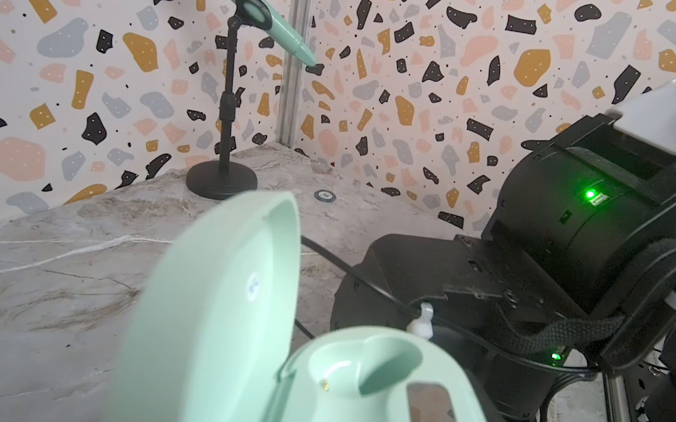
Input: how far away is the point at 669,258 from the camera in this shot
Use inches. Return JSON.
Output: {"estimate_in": 5.1}
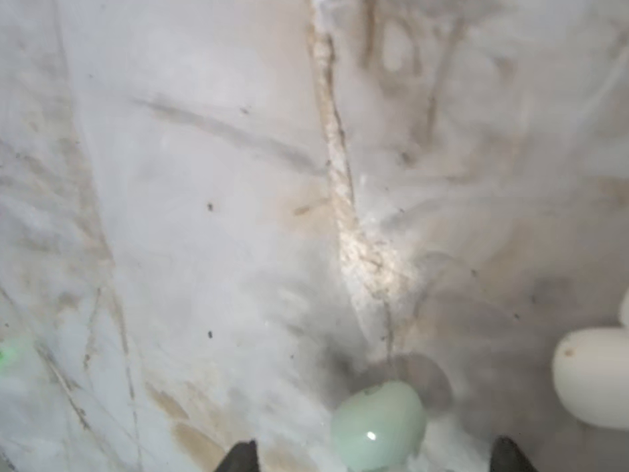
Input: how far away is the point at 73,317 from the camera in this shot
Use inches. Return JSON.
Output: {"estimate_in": 6.3}
